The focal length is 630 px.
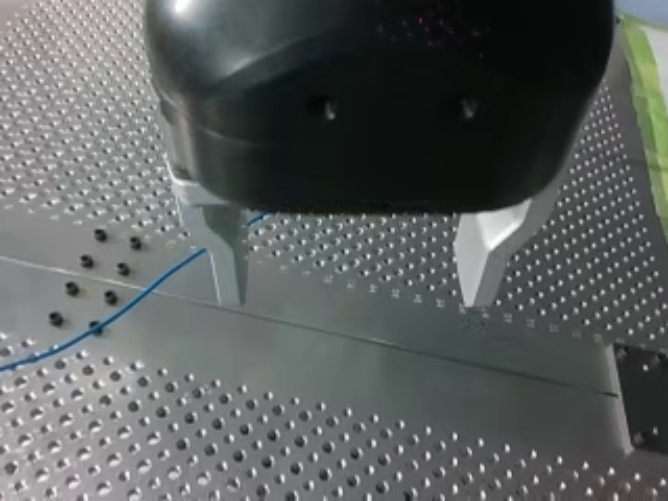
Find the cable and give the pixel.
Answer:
[67,345]

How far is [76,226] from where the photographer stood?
533 millimetres

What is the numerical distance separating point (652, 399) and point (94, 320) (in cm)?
44.5

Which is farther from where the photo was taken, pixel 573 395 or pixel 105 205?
pixel 105 205

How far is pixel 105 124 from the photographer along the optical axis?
62.6cm

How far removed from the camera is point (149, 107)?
655 millimetres

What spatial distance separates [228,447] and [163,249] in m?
0.187

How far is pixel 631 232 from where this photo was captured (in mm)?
663

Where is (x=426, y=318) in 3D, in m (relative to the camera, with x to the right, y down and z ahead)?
(0.079, 0.058, 0.540)

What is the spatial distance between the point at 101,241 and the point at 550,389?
38.8cm

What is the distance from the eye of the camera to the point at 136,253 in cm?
52.6

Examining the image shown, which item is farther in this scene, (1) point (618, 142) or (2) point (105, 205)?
(1) point (618, 142)

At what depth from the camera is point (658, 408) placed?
0.518 meters

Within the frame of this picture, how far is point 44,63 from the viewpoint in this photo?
0.670 meters

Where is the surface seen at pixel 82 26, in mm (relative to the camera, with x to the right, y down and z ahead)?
(-290, -258, 729)

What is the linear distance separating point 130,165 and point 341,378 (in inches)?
11.34

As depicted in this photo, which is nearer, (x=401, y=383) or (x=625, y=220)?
(x=401, y=383)

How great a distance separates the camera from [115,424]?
42.5 cm
